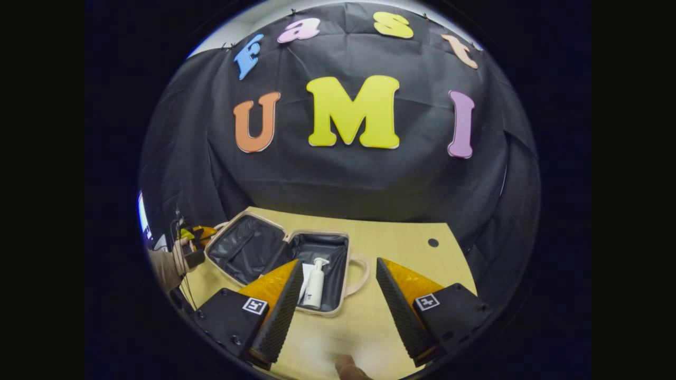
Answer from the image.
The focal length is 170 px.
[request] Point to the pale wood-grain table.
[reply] x=401, y=237
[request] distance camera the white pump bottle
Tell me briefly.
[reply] Roughly 43.8 centimeters from the viewpoint.
